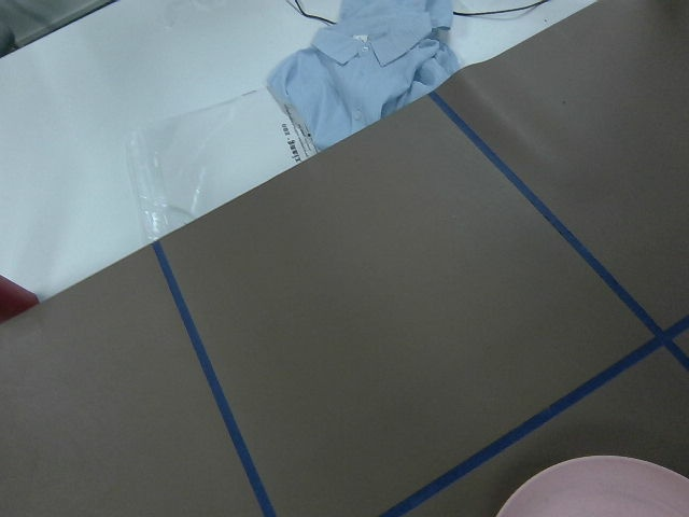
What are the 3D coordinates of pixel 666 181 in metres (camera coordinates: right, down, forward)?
(0.356, -0.089, 0.552)

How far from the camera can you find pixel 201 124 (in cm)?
80.6

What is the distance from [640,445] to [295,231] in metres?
0.406

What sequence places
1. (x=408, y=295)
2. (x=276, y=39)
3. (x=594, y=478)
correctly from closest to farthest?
1. (x=594, y=478)
2. (x=408, y=295)
3. (x=276, y=39)

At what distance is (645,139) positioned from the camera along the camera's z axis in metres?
0.580

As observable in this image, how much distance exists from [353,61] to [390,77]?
7.2cm

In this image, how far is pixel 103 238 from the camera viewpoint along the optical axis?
28.67 inches

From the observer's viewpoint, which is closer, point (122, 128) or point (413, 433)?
point (413, 433)

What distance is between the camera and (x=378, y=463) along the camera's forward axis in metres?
0.467

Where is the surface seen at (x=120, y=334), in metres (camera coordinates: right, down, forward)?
(-0.253, 0.082, 0.563)

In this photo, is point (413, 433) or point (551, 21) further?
point (551, 21)

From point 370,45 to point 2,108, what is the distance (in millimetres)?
661

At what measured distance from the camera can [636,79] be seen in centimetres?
61.9

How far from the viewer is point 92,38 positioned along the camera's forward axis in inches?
37.01

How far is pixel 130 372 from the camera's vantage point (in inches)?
21.33

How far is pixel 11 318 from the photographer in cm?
61.6

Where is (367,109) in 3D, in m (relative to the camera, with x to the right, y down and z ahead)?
(0.033, -0.220, 0.726)

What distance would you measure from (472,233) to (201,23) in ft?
2.217

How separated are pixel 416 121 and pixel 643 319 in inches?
13.45

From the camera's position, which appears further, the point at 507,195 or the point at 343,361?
the point at 507,195

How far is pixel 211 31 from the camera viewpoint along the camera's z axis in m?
0.903

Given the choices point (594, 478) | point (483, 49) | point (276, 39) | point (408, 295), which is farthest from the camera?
point (276, 39)

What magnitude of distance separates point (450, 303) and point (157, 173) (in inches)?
19.70
